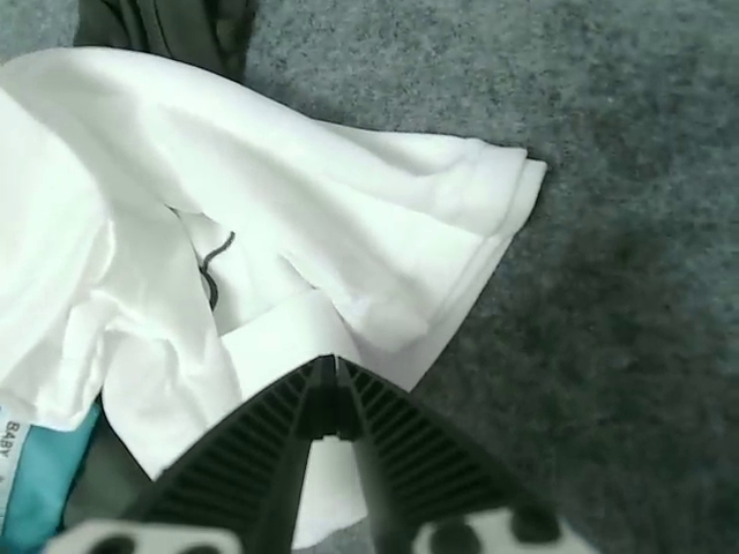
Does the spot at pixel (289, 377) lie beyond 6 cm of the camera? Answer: yes
